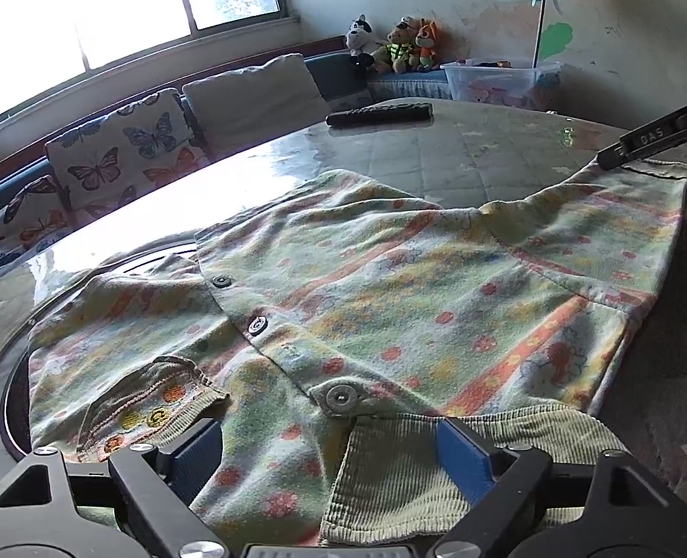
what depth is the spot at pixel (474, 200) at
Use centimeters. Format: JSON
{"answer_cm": 34.2}

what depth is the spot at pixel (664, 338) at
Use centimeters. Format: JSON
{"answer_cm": 17.9}

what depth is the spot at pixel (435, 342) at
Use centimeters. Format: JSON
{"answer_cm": 20.1}

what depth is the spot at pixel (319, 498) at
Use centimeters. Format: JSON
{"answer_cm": 14.3}

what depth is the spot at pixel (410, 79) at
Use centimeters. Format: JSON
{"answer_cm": 188.3}

